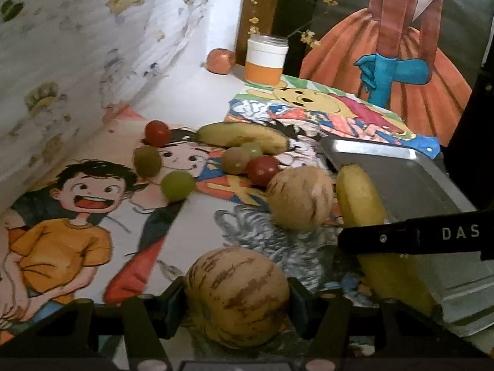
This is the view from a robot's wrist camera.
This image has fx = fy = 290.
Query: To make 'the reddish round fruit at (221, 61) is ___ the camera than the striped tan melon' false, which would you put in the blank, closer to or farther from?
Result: closer to
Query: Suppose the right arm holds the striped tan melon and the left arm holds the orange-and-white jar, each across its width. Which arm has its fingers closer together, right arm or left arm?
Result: right arm
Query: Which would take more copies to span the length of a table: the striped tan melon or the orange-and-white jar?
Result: the striped tan melon
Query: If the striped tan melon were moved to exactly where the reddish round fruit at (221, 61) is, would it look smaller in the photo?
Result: yes
